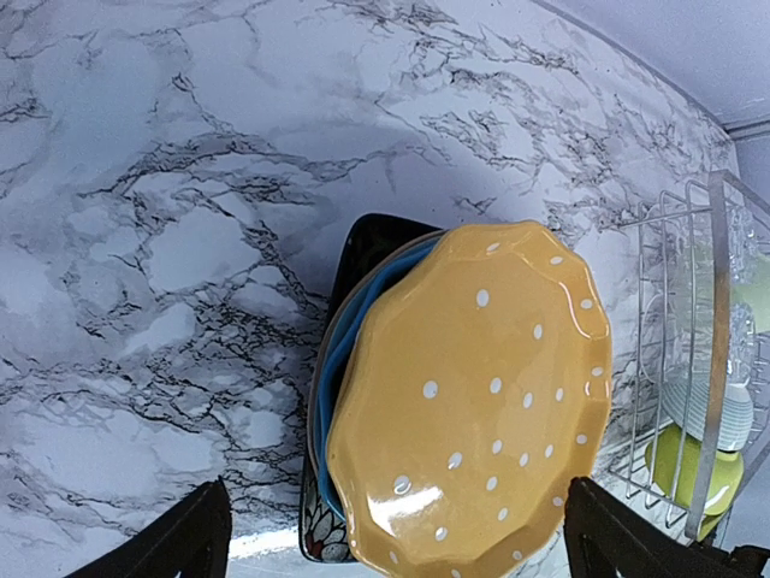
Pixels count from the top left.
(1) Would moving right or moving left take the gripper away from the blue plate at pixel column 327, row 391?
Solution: Right
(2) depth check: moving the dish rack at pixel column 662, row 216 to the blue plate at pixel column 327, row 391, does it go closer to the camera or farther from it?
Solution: Closer
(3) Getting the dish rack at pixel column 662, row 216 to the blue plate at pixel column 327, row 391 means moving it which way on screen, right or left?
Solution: Left
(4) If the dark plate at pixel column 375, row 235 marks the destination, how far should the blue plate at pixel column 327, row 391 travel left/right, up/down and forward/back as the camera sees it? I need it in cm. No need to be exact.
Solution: Right 2 cm, up 7 cm, forward 4 cm
